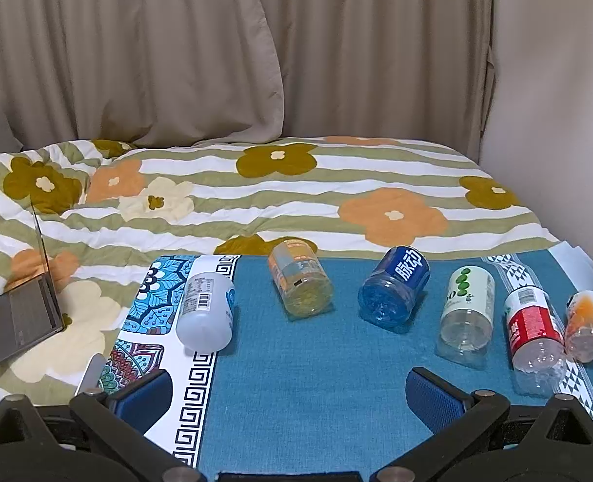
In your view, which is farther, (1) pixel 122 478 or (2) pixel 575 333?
(2) pixel 575 333

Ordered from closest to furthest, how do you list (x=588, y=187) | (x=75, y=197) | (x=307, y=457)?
(x=307, y=457)
(x=588, y=187)
(x=75, y=197)

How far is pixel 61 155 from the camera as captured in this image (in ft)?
3.917

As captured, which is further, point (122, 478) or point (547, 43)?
point (547, 43)

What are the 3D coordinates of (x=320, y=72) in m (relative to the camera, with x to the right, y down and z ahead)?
(0.097, -0.674, 1.339)

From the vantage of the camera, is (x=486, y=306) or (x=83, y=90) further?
(x=83, y=90)

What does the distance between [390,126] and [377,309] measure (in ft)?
4.133

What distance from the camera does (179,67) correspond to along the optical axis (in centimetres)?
123.9

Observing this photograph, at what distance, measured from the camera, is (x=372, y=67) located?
131.9cm

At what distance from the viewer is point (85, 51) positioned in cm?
114.2

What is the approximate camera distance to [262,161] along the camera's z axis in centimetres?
115.7

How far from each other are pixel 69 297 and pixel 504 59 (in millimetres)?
1611

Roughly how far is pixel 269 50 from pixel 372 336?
3.586 ft

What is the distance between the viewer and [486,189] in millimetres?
1041

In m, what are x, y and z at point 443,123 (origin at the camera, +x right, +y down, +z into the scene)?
(0.640, -0.533, 1.456)

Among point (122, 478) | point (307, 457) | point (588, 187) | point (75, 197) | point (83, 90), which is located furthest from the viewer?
point (83, 90)

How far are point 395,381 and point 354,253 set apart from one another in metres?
0.478

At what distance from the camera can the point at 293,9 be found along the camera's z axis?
1.175 metres

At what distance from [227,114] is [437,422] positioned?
1403mm

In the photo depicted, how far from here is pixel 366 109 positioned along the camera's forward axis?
4.689ft

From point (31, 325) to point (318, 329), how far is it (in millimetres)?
632

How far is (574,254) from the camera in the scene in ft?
1.575

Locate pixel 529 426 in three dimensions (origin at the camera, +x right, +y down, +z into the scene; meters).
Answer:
(0.066, 0.049, 0.076)
